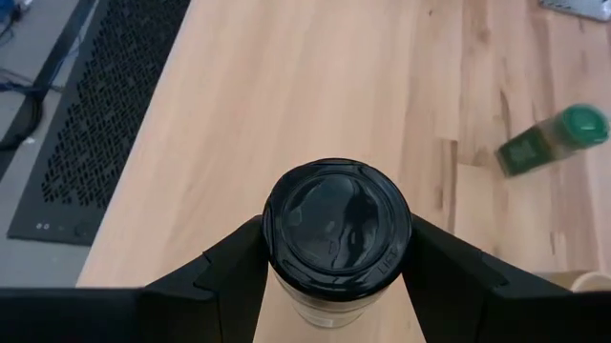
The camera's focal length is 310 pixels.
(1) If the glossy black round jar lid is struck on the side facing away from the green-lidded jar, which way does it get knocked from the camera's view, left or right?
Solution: Right
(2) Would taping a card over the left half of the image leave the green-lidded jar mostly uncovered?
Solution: Yes
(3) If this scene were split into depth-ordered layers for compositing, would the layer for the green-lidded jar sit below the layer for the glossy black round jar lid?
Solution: Yes
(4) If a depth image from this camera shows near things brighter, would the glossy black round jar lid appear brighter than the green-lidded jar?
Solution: Yes
